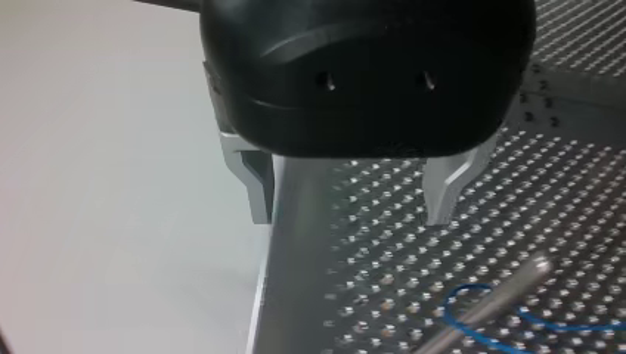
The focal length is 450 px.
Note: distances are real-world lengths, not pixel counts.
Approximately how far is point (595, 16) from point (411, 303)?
0.571 m

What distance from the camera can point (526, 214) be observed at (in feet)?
1.343

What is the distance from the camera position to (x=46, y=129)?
40.2 cm

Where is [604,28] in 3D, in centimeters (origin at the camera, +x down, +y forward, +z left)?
(-23.1, 63.7, -40.7)

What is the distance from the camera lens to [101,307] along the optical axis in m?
0.306

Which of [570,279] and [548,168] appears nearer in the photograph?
[570,279]

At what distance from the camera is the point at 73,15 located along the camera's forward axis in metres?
0.507

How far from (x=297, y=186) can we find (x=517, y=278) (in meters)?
0.213

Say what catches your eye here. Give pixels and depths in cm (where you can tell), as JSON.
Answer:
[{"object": "blue cable", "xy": [448, 316]}, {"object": "plain post", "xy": [495, 300], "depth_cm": 21.8}]

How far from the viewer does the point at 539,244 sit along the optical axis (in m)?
0.393

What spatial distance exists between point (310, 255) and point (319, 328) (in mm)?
56

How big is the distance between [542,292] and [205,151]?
1.029ft

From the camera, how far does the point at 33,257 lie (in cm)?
32.1

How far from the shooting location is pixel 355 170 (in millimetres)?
402

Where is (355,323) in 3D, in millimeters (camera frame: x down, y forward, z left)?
(95, 320, -26)

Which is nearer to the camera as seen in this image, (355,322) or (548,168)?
(355,322)

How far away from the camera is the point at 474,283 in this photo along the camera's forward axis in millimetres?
357

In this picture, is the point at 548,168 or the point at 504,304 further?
the point at 548,168
